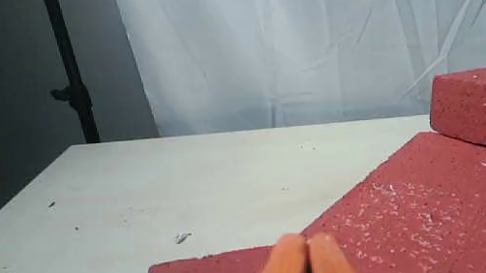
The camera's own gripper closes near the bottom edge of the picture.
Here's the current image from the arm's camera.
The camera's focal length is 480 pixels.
**Question:** Is the tilted brick near x=444, y=235 leftward or rightward of the gripper?
**Answer:** Right.

**Question:** Determine the axial distance between the fingertips and the tilted brick near x=444, y=235. Report lengths in mm.
**Answer:** Approximately 142 mm.

